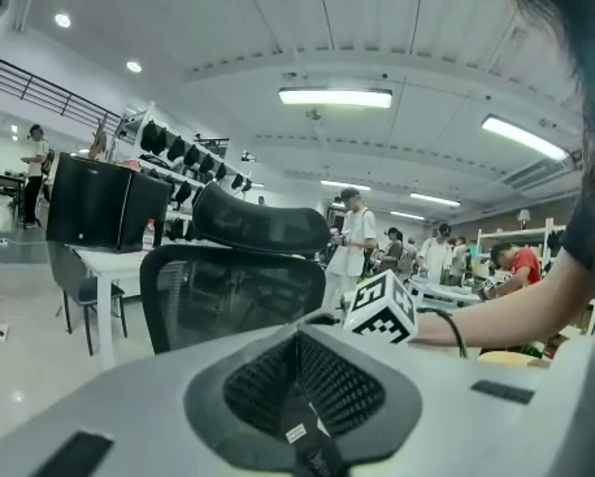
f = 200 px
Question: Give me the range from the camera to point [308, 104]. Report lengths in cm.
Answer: About 235.4 centimetres from the camera.

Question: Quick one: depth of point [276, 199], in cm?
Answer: I'd say 466.3 centimetres.

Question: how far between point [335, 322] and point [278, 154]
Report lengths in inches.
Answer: My estimate is 169.3 inches.

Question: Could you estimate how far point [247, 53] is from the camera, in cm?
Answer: Estimated at 157.3 centimetres.

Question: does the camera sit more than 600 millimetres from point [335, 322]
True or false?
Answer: false

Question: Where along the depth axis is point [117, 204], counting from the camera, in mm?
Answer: Roughly 840 millimetres.

